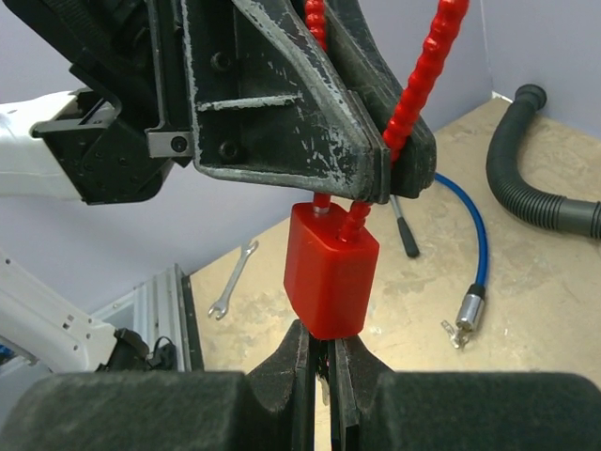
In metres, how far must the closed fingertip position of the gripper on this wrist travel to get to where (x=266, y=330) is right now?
0.49

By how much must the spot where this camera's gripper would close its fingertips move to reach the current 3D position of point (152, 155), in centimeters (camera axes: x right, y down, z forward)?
(-6.3, -6.4, 1.0)

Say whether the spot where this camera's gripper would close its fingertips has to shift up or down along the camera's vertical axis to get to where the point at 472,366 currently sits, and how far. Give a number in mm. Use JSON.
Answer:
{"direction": "down", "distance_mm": 123}

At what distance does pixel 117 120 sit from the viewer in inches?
9.16

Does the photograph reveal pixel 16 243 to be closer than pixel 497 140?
No

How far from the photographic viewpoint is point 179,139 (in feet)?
0.51

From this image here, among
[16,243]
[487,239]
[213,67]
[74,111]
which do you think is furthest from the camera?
[16,243]

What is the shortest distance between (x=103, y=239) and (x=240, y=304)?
11.27 inches

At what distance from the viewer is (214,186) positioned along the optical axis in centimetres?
76.0

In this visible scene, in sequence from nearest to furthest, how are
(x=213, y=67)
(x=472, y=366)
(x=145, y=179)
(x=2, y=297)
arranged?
(x=213, y=67) < (x=145, y=179) < (x=2, y=297) < (x=472, y=366)

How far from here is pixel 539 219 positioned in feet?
1.71

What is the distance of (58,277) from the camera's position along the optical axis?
0.77 metres

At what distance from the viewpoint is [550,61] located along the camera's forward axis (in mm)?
629

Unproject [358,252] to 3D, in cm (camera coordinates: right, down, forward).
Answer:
(1.6, 0.7, 10.8)

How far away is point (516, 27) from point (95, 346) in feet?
2.60

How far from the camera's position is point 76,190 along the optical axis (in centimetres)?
27.3

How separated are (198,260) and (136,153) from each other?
61.5 centimetres

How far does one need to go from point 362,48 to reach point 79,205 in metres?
0.71

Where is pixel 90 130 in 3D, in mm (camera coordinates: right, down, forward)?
(-121, -55, 244)

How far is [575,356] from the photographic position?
40.7 centimetres

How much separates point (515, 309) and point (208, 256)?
0.58m

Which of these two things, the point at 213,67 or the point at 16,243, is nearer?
the point at 213,67

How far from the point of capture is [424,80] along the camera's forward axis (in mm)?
82

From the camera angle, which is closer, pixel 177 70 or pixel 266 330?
pixel 177 70

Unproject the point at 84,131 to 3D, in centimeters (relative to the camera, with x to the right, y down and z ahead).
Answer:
(-12.5, -5.5, 24.5)

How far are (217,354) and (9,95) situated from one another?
0.47 meters

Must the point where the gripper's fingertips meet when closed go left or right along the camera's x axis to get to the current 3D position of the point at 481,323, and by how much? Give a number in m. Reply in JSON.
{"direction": "right", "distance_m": 0.212}
